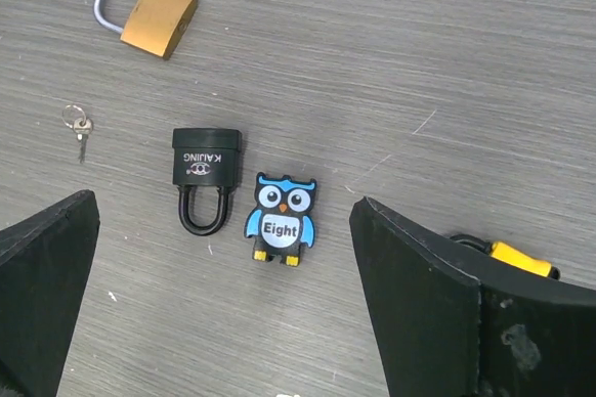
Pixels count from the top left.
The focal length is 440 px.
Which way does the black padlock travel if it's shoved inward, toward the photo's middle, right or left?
right

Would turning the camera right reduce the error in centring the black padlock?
no

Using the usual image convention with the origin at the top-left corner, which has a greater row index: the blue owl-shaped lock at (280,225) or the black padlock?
the blue owl-shaped lock

